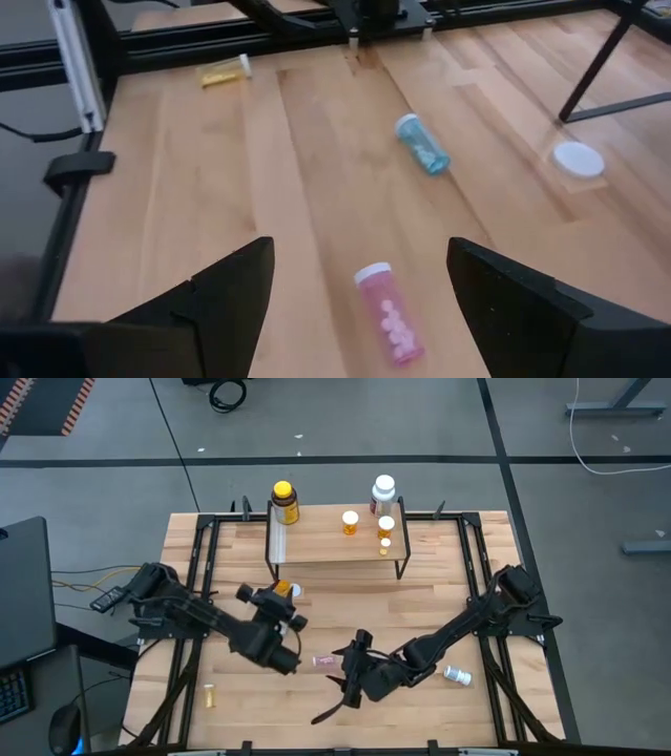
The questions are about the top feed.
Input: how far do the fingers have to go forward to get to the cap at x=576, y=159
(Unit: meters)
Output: around 0.219m
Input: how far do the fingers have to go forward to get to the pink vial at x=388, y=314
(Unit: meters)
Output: around 0.092m
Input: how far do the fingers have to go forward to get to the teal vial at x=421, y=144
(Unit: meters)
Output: around 0.225m
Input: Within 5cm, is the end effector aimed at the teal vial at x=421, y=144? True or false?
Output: false
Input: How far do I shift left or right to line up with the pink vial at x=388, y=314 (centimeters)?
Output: right by 2.7cm
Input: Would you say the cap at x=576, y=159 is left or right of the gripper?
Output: right
